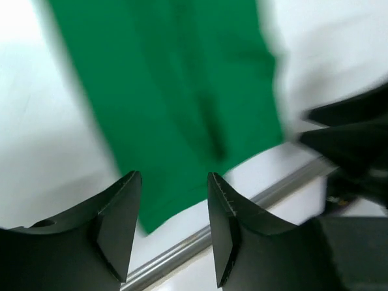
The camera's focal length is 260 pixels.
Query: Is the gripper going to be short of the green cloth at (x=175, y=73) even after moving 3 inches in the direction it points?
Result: yes
